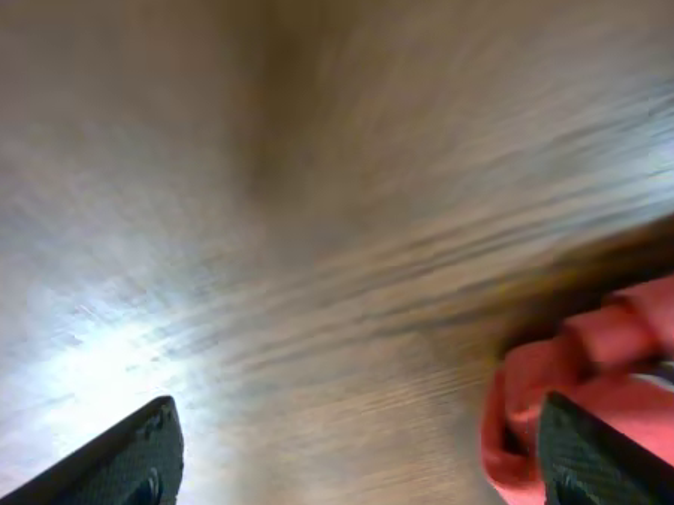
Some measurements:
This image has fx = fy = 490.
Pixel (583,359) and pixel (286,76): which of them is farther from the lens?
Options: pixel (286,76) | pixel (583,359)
pixel (583,359)
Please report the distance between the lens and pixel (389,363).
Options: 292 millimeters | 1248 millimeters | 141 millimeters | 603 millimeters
141 millimeters
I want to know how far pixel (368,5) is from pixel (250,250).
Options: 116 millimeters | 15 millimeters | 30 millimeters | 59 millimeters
59 millimeters
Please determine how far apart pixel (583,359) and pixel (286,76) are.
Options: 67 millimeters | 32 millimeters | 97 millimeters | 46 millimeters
97 millimeters
